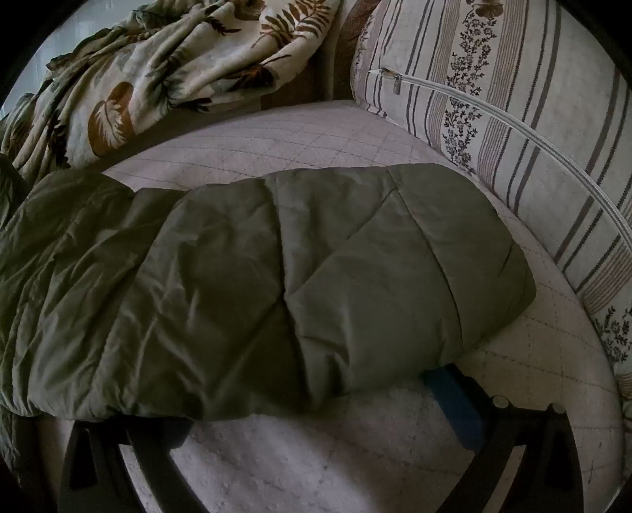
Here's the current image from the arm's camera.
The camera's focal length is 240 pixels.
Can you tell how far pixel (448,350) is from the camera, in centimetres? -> 8.7 cm
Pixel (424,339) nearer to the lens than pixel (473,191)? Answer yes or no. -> Yes
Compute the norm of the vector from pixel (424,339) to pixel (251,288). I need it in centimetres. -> 7.4 cm
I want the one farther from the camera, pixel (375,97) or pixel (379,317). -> Pixel (375,97)
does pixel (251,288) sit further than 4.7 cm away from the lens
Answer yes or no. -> Yes
